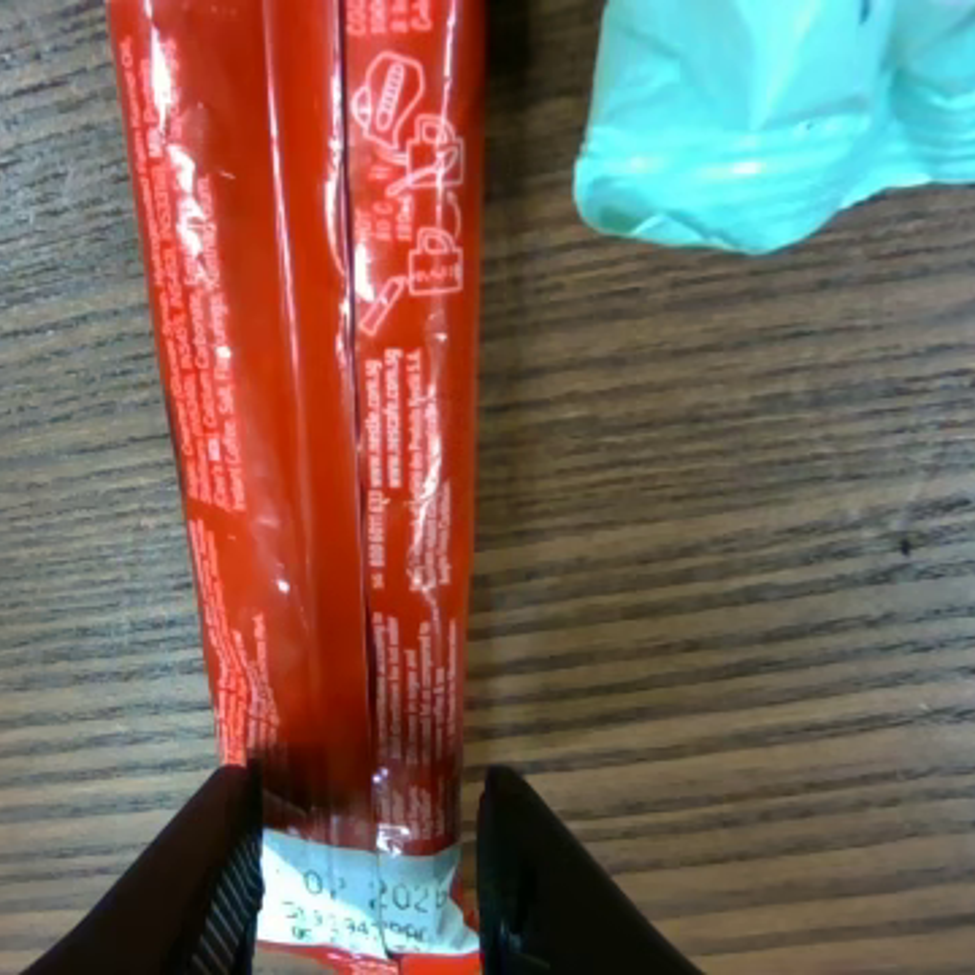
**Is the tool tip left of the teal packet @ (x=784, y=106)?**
Yep.

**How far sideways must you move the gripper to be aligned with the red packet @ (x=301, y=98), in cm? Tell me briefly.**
Best guess: 0.5cm left.

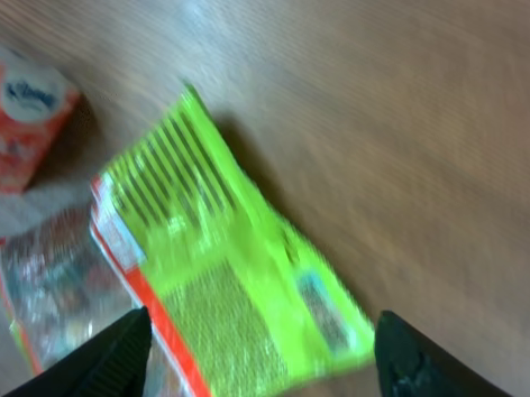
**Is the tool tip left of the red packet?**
Nope.

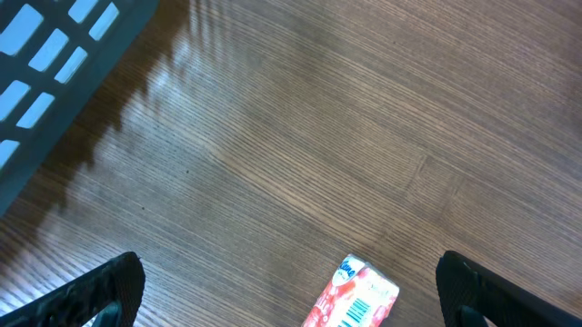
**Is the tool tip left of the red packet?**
Yep.

